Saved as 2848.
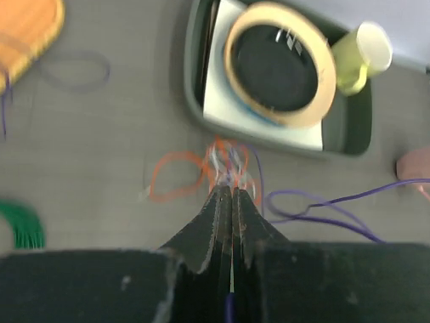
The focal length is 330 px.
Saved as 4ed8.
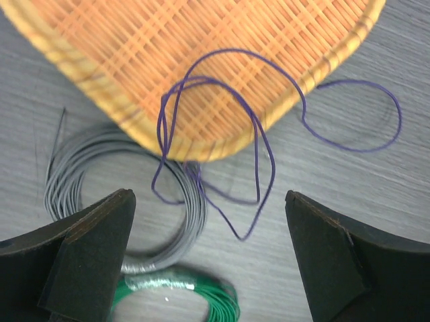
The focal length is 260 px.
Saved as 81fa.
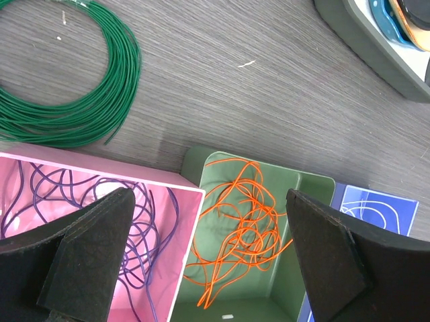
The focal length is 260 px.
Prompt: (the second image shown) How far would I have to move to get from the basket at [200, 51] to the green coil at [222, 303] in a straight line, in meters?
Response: 0.206 metres

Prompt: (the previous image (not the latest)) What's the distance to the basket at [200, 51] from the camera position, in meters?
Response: 0.171 metres

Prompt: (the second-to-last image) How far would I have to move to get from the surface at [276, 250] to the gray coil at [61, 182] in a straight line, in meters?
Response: 0.185 metres

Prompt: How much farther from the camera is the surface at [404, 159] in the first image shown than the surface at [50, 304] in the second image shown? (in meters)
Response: 0.571 metres

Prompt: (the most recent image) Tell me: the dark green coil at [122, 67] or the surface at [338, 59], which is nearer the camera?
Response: the dark green coil at [122, 67]

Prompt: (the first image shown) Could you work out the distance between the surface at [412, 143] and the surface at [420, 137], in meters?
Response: 0.035 metres

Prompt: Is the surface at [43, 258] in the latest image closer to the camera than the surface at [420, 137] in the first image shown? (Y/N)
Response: Y

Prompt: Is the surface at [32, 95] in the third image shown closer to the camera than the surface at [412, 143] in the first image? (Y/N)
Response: Y

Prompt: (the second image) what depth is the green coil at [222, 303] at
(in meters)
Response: 0.232 metres

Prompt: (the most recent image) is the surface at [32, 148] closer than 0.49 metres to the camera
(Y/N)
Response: Y

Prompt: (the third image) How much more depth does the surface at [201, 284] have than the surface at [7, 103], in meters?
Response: 0.115 metres

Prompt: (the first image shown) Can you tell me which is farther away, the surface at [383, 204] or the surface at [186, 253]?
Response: the surface at [383, 204]

